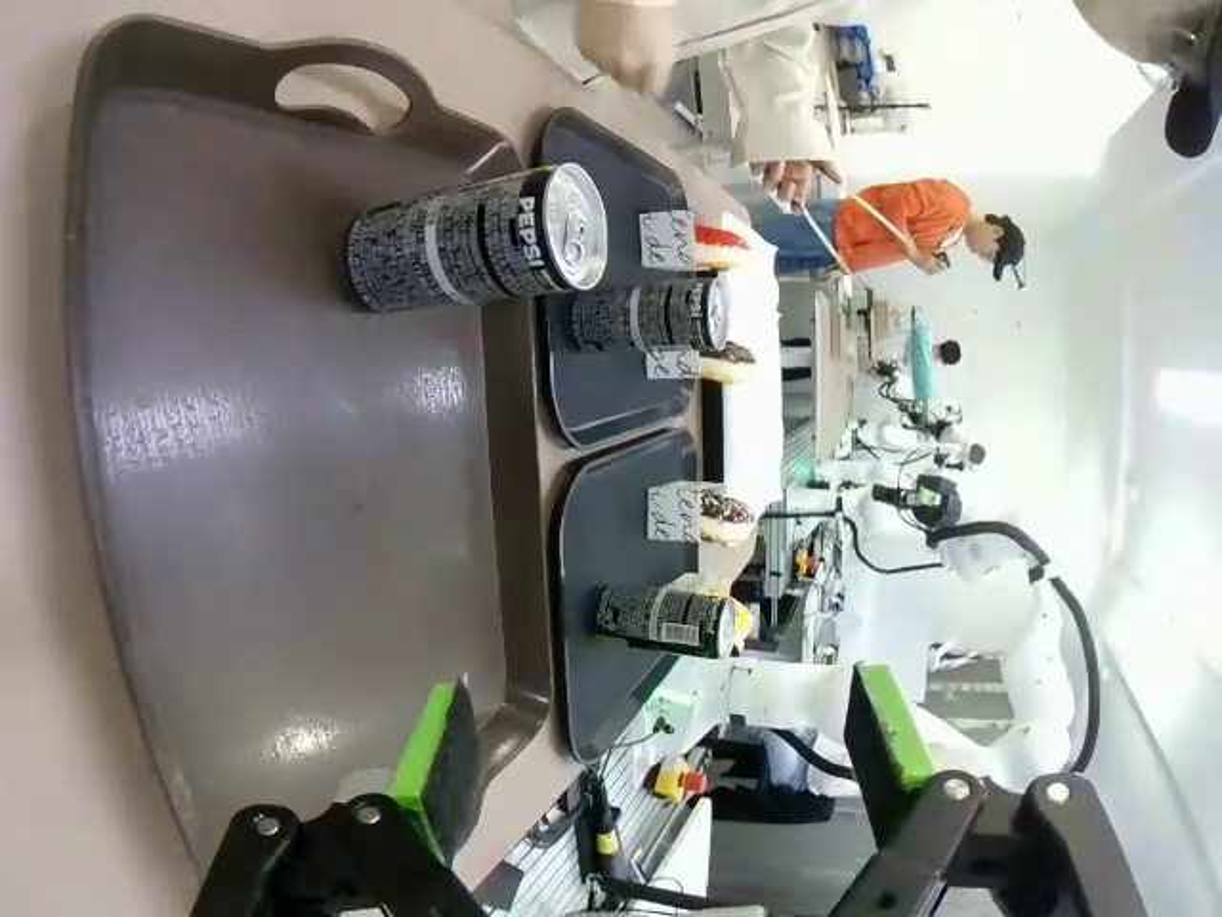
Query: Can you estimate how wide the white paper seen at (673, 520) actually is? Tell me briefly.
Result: roughly 2.0 inches
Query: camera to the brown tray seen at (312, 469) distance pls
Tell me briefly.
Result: 11.3 inches from the camera.
